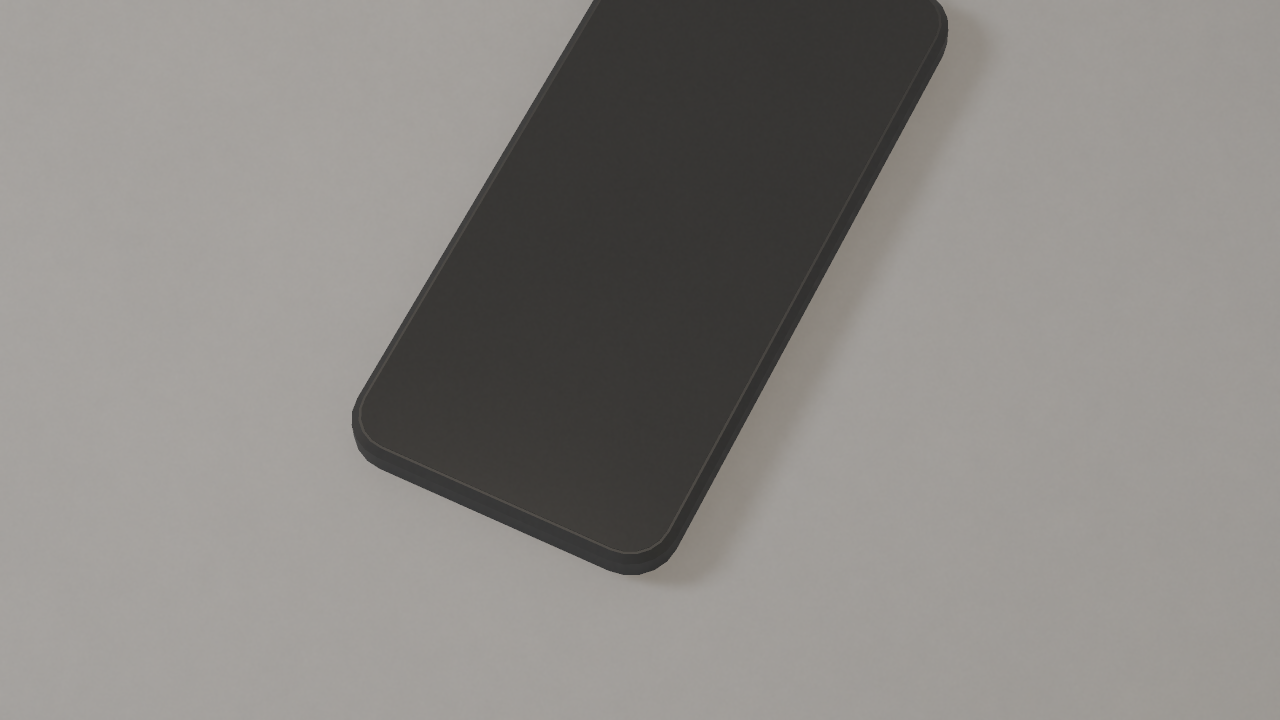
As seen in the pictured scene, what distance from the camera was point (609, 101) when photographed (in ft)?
2.590

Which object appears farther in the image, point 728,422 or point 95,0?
point 95,0

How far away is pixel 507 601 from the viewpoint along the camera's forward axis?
2.450 ft

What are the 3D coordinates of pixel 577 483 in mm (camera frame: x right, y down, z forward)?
(-12, 24, 749)

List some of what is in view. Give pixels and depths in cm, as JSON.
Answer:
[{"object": "phone", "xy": [643, 263], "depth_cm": 77.2}]

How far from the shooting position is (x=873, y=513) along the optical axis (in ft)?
2.473

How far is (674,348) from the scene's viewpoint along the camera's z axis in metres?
0.762

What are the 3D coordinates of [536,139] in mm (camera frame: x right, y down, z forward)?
(-21, -45, 786)

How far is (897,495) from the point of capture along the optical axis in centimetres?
75.5

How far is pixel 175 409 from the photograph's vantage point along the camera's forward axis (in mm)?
768

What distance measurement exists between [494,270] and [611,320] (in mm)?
26

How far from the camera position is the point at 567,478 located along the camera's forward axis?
2.459 feet

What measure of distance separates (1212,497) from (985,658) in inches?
2.25

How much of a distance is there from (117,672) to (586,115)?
150 mm

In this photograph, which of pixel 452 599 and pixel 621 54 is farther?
pixel 621 54

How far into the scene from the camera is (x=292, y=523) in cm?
75.5
